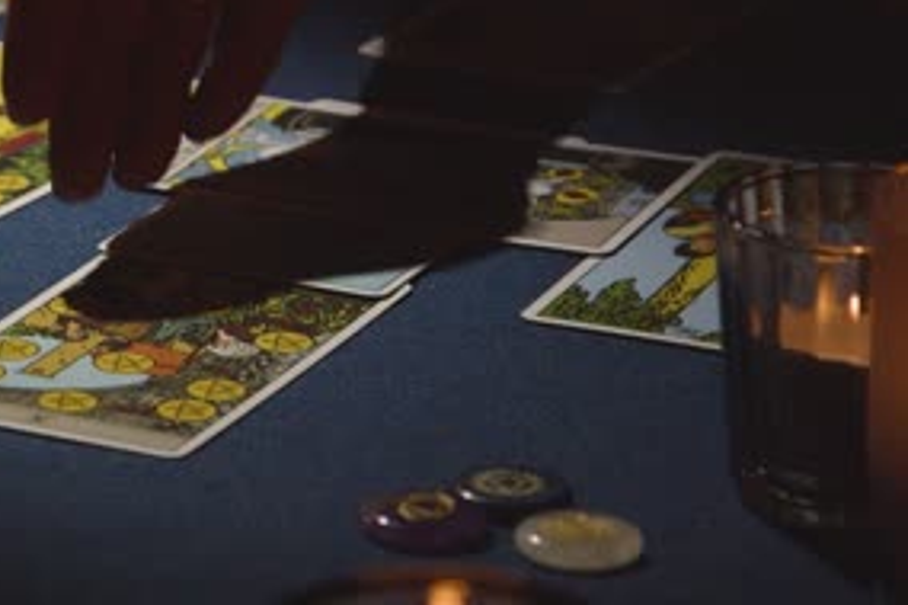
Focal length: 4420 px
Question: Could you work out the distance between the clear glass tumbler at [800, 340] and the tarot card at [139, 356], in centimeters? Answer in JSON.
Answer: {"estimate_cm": 17.3}

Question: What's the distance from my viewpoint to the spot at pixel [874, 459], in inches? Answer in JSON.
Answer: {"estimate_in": 35.3}

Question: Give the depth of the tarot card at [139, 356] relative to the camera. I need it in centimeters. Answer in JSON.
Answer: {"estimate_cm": 101.4}

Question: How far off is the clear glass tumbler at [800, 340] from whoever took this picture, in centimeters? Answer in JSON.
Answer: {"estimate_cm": 90.8}

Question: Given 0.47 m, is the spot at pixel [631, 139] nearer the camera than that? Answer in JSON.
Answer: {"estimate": false}

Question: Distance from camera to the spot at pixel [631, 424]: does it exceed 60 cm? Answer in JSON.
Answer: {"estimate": true}

